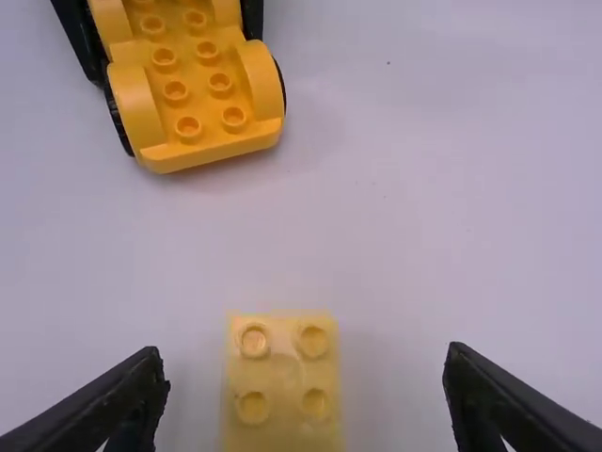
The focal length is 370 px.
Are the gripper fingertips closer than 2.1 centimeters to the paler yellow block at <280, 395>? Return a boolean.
true
